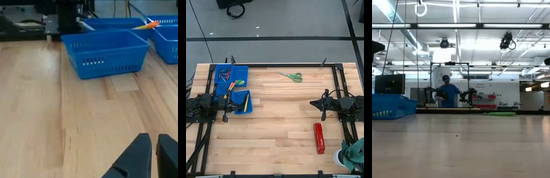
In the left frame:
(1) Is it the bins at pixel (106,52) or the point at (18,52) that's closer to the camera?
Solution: bins at pixel (106,52)
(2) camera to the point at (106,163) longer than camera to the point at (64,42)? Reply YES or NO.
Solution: NO
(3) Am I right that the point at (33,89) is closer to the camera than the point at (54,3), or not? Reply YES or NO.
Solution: YES
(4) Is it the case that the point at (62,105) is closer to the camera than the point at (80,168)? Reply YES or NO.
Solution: NO
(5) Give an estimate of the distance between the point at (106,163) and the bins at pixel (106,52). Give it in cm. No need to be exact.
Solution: 23
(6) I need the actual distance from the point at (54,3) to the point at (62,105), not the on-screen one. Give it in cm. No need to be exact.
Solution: 36
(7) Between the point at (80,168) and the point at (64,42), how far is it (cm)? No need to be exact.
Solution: 29
